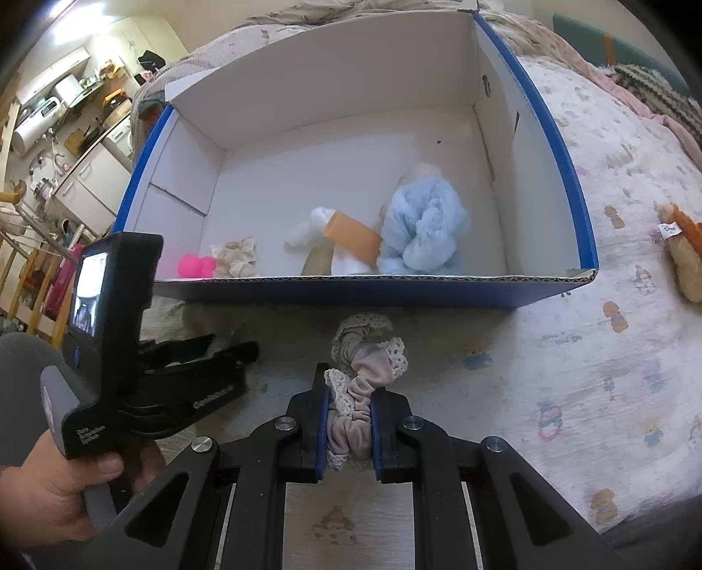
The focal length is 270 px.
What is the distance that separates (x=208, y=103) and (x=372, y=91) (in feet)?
0.609

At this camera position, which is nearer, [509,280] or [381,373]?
[509,280]

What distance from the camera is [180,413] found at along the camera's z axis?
12.1cm

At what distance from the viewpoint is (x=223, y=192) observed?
0.293 m

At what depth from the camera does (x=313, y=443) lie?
0.243 ft

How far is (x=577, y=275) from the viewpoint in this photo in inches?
2.99

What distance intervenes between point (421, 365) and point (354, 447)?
3.86 inches

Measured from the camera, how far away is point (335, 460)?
0.280 ft

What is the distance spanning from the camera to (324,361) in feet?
0.637

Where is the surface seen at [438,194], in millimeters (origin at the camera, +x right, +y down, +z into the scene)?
(57, -70, 155)

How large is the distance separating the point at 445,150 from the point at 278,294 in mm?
198

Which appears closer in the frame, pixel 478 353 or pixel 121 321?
pixel 121 321

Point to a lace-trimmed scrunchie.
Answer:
[362, 373]

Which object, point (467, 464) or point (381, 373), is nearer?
point (467, 464)

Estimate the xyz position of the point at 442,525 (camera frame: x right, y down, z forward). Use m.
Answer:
(0.020, 0.047, 0.040)

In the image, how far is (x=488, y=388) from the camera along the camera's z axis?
150 mm

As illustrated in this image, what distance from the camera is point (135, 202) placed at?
0.630ft

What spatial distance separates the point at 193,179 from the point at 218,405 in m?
0.269

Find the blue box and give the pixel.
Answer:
[586,228]

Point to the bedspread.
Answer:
[592, 351]
